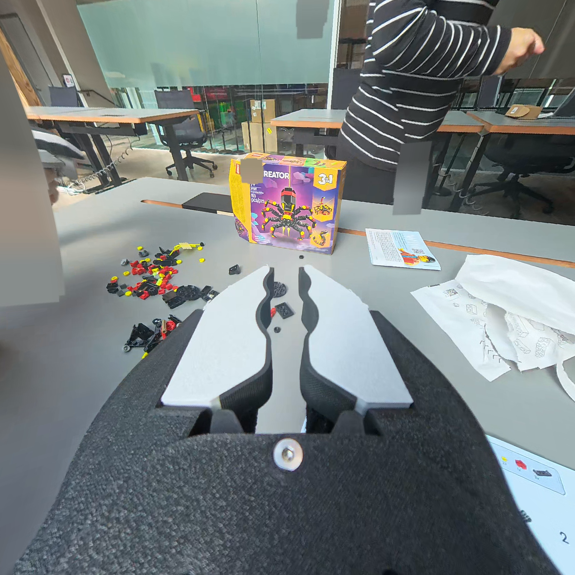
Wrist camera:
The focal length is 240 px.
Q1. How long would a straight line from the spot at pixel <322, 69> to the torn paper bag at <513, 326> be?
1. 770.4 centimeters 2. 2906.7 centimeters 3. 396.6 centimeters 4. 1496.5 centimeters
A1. 3. 396.6 centimeters

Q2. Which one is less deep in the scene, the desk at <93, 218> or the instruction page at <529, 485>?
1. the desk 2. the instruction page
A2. 2. the instruction page

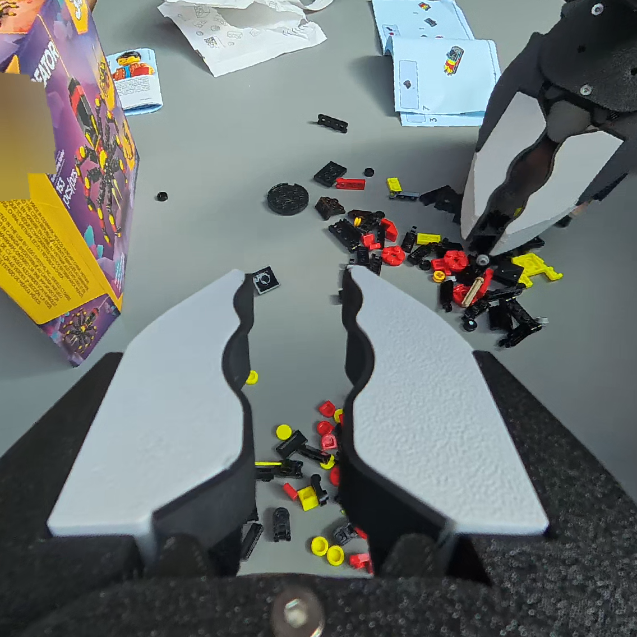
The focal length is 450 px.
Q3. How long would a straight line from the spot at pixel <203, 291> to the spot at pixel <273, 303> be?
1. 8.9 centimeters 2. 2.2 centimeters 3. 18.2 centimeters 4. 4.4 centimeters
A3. 3. 18.2 centimeters

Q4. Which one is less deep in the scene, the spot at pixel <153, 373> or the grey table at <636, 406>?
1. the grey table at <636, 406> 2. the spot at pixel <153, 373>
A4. 2. the spot at pixel <153, 373>

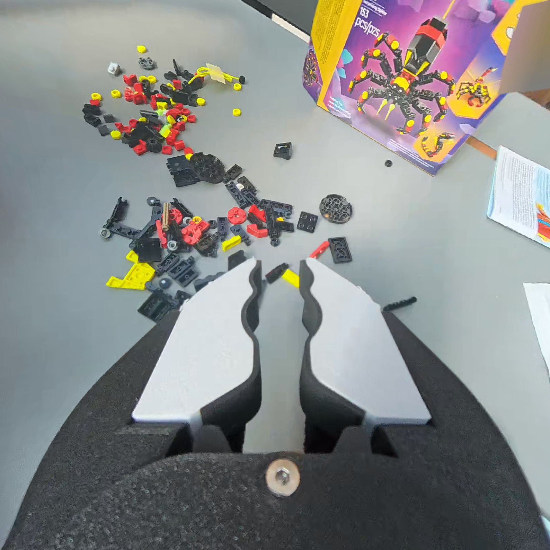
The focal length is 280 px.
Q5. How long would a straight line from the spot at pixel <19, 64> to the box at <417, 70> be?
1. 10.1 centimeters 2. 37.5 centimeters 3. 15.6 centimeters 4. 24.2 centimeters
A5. 2. 37.5 centimeters

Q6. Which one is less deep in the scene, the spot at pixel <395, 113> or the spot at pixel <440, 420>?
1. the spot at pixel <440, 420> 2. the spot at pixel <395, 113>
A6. 1. the spot at pixel <440, 420>

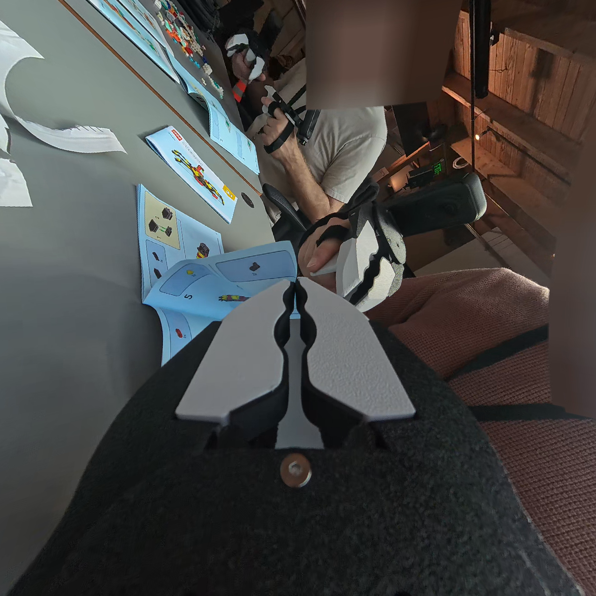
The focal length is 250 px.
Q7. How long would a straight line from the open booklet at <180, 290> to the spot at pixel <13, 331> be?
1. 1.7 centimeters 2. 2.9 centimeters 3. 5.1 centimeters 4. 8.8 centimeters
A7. 4. 8.8 centimeters

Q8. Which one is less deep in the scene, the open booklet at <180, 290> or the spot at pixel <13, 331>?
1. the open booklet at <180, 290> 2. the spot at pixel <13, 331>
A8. 2. the spot at pixel <13, 331>

